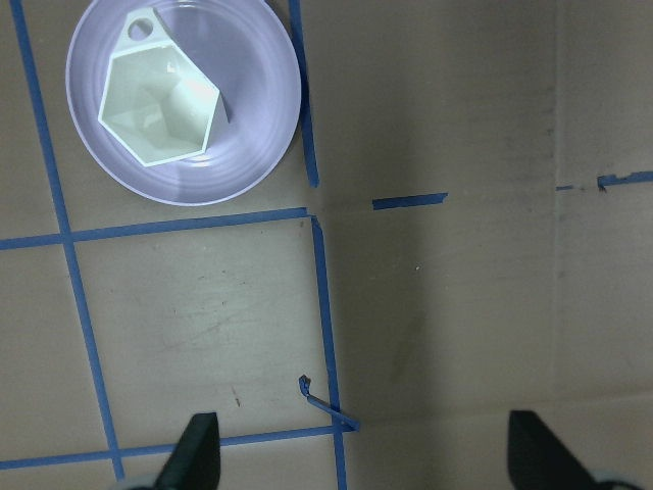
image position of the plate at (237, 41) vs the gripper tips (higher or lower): higher
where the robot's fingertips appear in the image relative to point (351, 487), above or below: above
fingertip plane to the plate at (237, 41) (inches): 11
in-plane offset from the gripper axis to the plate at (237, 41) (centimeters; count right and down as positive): [-9, -21]
